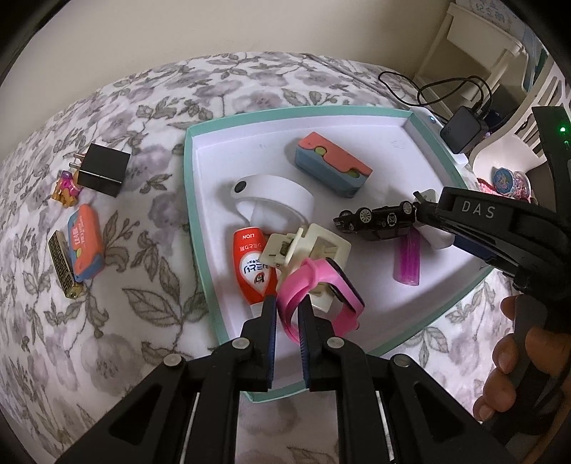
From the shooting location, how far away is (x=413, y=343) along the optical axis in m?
0.154

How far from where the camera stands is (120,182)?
157 mm

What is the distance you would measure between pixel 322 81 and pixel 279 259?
298 millimetres

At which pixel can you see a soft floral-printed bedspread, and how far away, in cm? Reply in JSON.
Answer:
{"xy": [142, 100], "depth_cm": 22.4}

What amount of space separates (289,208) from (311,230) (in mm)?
19

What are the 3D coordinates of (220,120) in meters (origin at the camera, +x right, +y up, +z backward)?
(-0.060, 0.117, -0.175)

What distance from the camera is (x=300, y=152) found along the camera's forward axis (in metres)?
0.181

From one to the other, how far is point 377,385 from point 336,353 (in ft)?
0.069

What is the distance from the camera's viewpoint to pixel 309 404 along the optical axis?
13.2 cm

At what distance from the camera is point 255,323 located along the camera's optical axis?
9.3 cm

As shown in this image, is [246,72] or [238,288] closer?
[238,288]

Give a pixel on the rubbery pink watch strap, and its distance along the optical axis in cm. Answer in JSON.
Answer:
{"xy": [299, 289], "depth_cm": 10.8}

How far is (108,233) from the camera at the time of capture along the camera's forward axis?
0.158m

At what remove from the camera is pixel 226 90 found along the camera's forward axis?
236 millimetres

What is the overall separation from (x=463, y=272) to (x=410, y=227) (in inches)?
4.17

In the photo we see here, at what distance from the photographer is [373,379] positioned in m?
0.063

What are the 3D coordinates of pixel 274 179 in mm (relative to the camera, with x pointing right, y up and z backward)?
(-6, 42, -135)

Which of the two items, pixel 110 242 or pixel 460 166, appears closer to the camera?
pixel 110 242

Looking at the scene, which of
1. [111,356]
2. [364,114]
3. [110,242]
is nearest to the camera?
[111,356]
